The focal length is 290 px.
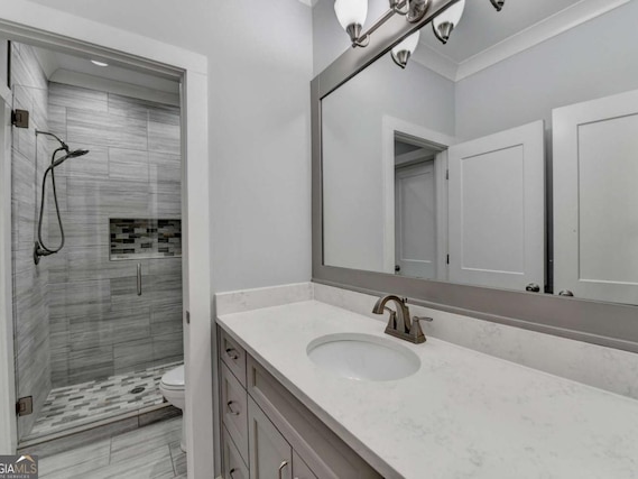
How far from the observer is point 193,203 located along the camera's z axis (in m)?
1.28

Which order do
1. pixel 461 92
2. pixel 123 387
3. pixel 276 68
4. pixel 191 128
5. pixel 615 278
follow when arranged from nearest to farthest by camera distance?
1. pixel 615 278
2. pixel 461 92
3. pixel 191 128
4. pixel 276 68
5. pixel 123 387

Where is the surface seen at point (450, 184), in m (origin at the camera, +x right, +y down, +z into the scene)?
(0.48, -0.20, 1.04)

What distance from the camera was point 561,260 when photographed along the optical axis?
766 millimetres

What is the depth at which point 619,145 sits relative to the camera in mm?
672

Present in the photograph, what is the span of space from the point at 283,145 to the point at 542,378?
1414 mm

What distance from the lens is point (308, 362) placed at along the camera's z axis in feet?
2.74

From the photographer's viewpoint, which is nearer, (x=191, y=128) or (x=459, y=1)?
(x=459, y=1)

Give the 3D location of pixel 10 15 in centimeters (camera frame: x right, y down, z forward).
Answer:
(-100, -73, 96)

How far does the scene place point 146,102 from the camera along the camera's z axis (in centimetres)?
255

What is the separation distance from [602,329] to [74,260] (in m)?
3.08

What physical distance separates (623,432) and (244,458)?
3.56 ft

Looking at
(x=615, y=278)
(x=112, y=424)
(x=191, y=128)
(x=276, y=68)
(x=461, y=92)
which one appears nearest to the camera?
(x=615, y=278)

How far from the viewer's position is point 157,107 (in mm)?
2593

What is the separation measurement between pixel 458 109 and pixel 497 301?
66 centimetres

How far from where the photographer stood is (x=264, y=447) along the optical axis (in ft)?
3.00

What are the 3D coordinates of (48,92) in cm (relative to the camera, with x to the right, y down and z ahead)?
(-203, -111, 221)

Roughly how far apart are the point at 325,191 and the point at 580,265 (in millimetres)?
1116

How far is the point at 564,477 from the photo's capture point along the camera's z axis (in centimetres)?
42

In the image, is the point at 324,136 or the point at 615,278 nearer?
the point at 615,278

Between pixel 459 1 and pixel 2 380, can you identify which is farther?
pixel 2 380

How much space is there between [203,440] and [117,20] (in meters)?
1.78

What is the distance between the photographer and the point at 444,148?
1045 mm
